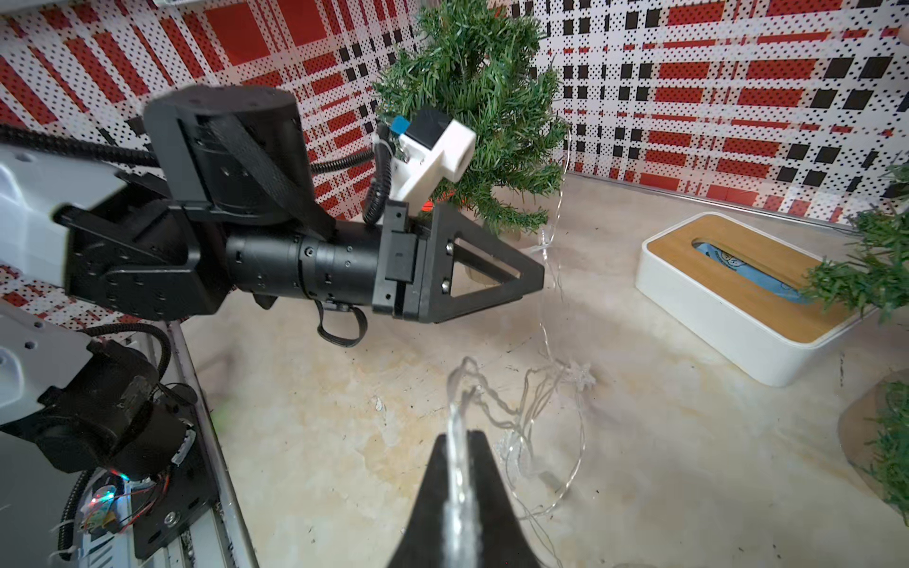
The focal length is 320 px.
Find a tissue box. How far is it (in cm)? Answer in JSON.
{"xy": [768, 332], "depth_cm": 28.6}
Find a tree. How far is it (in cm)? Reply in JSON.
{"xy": [468, 75], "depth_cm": 33.8}
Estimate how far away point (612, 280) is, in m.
0.447
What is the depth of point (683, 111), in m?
0.528
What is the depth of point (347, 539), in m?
0.285
